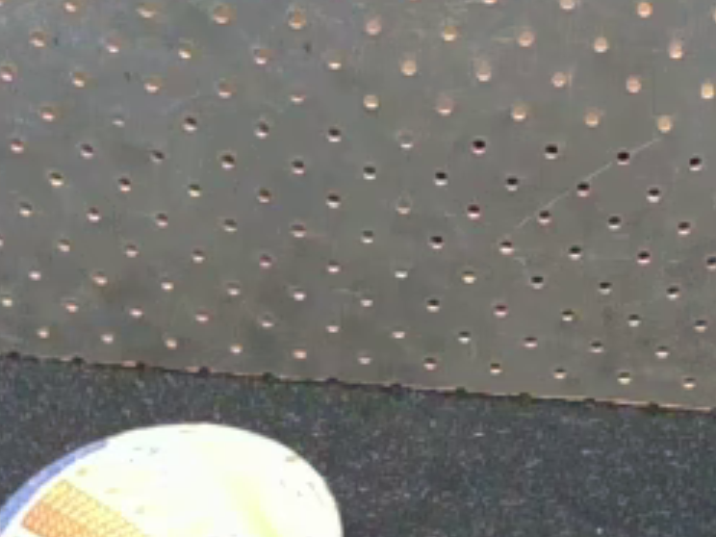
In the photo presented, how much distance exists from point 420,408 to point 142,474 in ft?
0.402

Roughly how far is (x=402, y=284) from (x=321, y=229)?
0.037 meters

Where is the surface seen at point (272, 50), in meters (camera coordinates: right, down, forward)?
(-0.028, -0.074, 0.333)

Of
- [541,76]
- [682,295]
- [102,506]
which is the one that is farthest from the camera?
[682,295]

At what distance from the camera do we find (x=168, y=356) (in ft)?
1.289

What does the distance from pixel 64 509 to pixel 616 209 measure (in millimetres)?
204

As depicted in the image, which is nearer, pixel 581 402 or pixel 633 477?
pixel 633 477

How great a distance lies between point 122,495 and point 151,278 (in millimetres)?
117

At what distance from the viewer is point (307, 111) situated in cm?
34.0

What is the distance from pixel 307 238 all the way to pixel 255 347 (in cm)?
5.4

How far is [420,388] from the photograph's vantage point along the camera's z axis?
14.92 inches

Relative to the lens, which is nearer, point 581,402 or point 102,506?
point 102,506

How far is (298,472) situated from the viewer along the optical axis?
0.266 m

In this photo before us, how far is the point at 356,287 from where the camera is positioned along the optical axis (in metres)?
0.365

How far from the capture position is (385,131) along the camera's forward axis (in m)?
0.338

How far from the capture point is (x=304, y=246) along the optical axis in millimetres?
362

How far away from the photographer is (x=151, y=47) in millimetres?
340

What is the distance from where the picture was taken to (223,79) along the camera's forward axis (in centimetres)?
34.0

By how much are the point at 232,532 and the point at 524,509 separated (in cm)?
9.7

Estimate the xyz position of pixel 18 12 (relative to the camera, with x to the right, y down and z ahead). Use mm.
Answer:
(-114, -87, 344)

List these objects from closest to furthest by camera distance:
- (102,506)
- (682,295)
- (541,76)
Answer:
(102,506) → (541,76) → (682,295)

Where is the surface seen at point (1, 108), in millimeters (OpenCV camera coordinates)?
(-126, -57, 360)

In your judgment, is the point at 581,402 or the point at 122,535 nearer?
the point at 122,535
